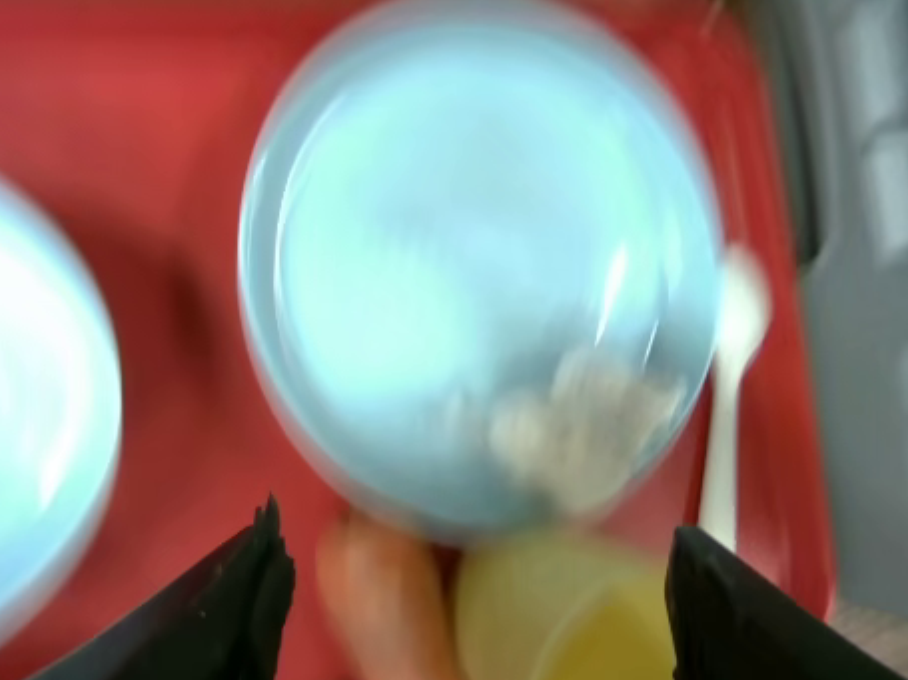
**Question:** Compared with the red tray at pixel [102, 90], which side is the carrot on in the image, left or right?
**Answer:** right

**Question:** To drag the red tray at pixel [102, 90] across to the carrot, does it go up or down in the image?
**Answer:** down

